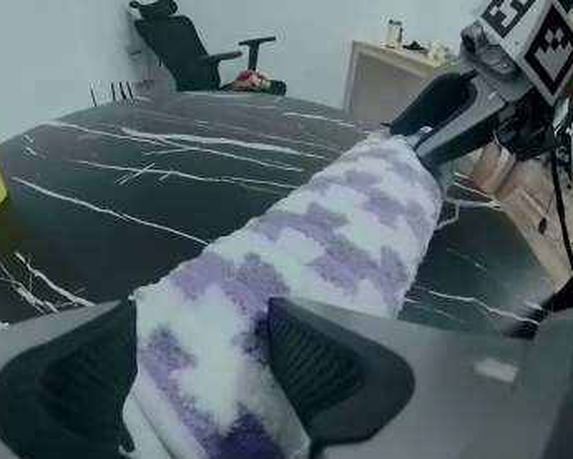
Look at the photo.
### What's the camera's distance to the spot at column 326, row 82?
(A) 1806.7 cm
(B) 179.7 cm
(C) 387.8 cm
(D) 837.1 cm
(B) 179.7 cm

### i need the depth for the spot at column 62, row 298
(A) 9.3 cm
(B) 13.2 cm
(B) 13.2 cm

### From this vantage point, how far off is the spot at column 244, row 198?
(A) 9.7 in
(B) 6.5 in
(A) 9.7 in

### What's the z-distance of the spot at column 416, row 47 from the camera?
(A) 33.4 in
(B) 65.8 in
(B) 65.8 in

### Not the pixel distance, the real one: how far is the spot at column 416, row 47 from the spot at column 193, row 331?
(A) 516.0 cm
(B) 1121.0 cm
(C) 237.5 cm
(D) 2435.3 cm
(C) 237.5 cm

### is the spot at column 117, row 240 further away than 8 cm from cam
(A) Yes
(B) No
(A) Yes

